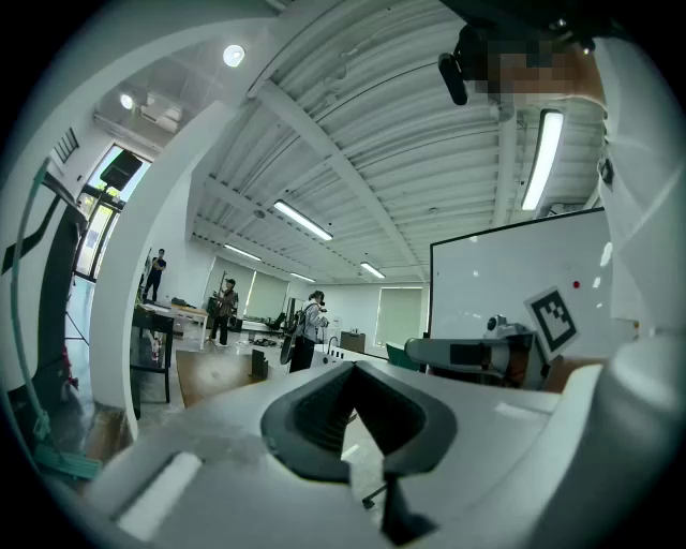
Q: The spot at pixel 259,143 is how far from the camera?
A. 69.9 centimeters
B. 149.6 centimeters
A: B
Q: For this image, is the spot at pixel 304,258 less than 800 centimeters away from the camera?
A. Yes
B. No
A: A
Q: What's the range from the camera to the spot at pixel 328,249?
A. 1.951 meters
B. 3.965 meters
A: B
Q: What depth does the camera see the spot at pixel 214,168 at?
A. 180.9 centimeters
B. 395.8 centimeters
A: A
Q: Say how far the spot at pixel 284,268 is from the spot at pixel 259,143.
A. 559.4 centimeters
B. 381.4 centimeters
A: B
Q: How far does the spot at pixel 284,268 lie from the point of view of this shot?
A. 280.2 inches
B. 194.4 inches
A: B
